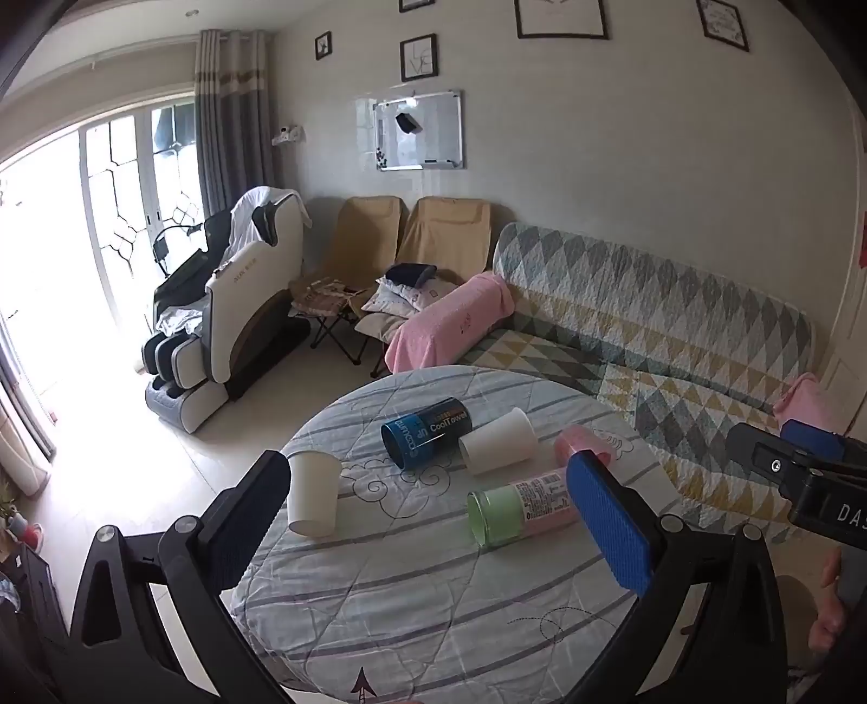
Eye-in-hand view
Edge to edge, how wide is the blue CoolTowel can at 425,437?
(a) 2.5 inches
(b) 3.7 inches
(a)
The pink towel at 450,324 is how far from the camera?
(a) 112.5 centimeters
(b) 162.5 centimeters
(a)
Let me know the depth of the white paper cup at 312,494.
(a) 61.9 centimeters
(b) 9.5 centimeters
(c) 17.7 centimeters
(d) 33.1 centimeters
(d)
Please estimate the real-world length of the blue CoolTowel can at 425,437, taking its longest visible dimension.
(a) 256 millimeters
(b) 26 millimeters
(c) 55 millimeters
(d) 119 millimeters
(d)
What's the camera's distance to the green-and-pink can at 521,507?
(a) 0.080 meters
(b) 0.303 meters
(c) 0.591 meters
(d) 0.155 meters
(b)
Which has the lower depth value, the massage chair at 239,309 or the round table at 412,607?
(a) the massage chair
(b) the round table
(b)
